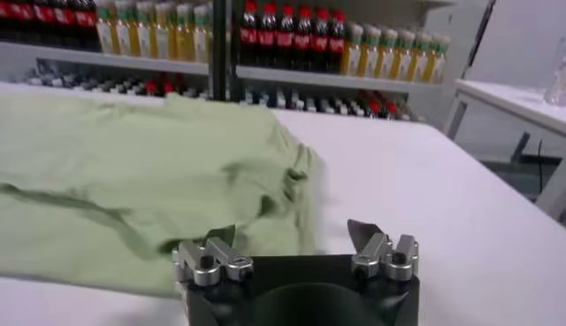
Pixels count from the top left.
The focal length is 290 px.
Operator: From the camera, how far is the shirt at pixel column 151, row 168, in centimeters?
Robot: 31.6 cm
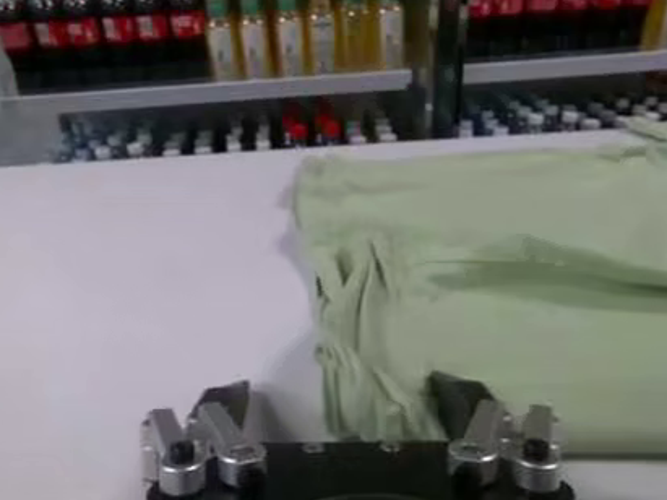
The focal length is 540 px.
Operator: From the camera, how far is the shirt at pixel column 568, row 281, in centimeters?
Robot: 32.1 cm
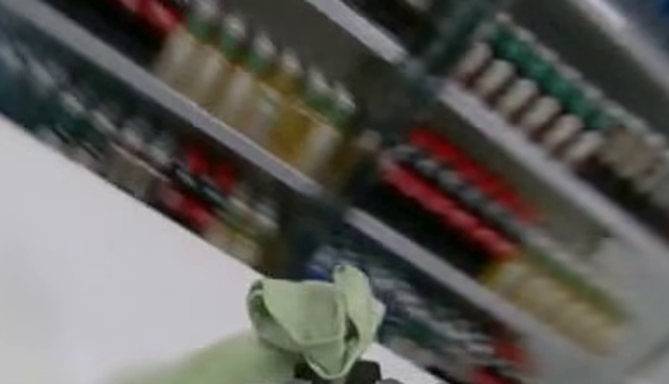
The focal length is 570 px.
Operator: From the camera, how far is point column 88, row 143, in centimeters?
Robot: 125.6 cm
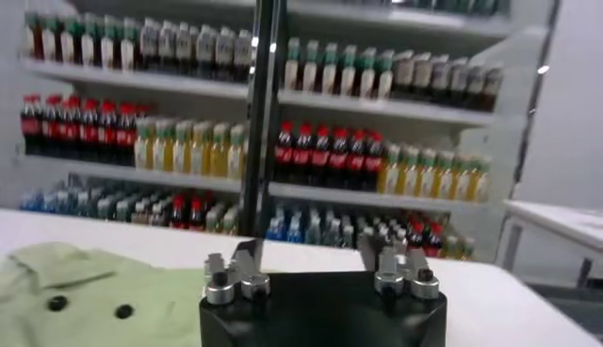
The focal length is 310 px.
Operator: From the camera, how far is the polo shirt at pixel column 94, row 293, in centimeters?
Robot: 31.0 cm
